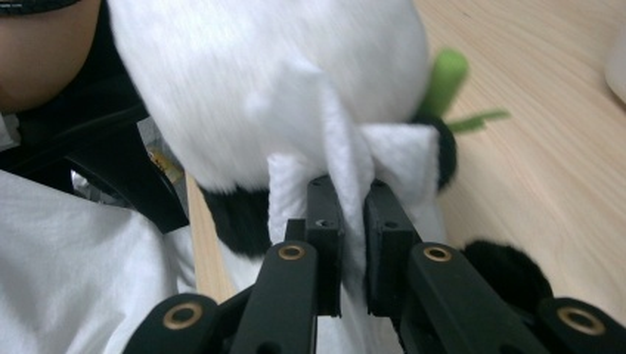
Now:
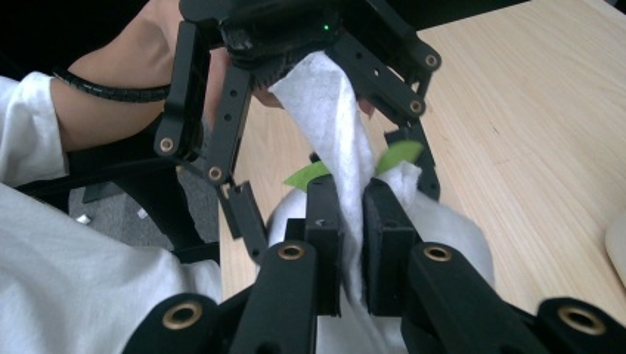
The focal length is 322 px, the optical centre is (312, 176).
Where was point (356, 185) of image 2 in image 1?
moved
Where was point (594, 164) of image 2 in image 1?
[580, 17]
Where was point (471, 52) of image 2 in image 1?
out of view
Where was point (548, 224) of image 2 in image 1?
[537, 83]
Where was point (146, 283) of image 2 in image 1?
[121, 243]
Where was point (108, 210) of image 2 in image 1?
hidden
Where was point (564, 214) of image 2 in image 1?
[554, 70]
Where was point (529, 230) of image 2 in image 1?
[517, 93]
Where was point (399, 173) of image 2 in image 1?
moved
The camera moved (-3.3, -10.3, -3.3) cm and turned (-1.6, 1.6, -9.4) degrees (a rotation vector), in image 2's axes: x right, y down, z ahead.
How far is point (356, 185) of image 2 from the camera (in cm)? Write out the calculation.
Match in image 1: it moved, so can't triangulate
Estimated depth ≈ 9.1 cm
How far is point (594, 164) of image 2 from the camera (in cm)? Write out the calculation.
Match in image 1: (580, 17)
Lens distortion: small
Without the rotation = (580, 17) rotated by (1.6, -1.6, 9.4) degrees = (591, 55)
Parallax in y = 55 - 164 = -109 px
Pixels from centre = 55 - 176 = -121 px
Depth = (focal length × move down - pixels from centre × move ahead) / parallax = (322 × (-10.3) - (-121) × (-3.3)) / (-109) = (-3316.6 - 399.3) / (-109) = -3715.9 / (-109) = 34.1 cm
